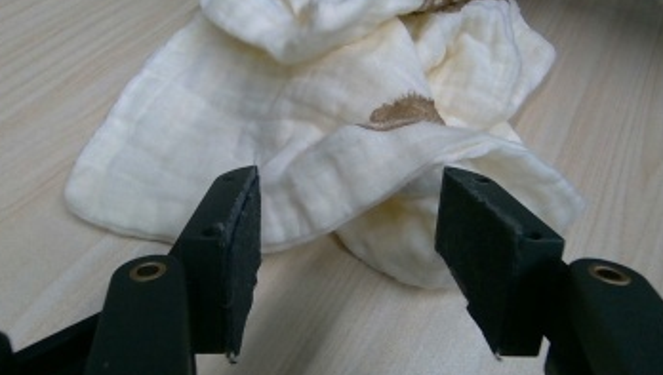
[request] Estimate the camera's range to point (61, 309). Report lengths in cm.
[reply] 12.3 centimetres
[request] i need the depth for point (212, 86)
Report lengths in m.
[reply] 0.169 metres
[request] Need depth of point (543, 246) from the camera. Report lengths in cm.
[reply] 7.1 centimetres
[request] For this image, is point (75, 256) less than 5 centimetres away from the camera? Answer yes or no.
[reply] no
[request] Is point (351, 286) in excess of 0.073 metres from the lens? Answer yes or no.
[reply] yes
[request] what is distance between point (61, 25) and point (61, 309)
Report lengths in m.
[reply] 0.122 metres
